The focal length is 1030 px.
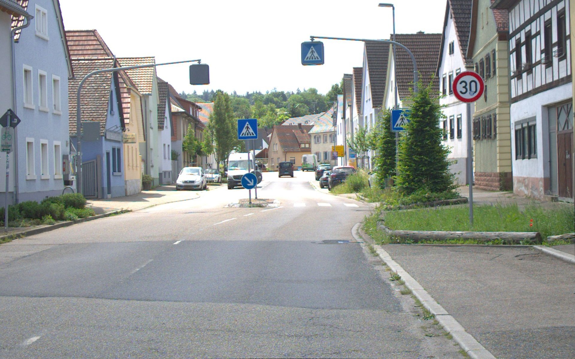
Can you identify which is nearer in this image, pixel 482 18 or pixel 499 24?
pixel 499 24

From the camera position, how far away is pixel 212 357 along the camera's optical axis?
8093 millimetres

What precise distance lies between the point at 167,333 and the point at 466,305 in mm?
3428

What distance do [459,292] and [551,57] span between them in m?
21.7

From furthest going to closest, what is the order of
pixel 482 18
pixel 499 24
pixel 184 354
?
pixel 482 18 → pixel 499 24 → pixel 184 354

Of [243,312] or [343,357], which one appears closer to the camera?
[343,357]

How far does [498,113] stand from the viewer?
43890mm

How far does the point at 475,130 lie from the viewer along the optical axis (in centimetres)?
5336

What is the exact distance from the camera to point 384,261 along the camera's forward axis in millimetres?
16482

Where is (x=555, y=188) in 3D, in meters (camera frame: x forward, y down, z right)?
(32.51, 0.39, 8.55)

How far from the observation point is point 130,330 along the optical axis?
31.0ft

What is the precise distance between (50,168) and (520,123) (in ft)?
61.2

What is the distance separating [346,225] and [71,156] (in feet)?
59.2

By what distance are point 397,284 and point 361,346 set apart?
4648 mm

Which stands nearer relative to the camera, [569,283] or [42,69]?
[569,283]

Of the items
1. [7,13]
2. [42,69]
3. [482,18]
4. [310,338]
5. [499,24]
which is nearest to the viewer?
[310,338]

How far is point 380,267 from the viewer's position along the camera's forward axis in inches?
601

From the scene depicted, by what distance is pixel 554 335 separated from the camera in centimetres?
875

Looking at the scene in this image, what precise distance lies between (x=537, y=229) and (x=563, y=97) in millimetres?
14297

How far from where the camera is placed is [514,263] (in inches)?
584

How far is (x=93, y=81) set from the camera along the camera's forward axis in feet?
138

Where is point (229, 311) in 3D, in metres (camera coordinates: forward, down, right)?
(10.66, 1.40, -0.58)

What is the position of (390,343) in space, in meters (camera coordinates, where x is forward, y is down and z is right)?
(8.87, 1.44, 0.91)
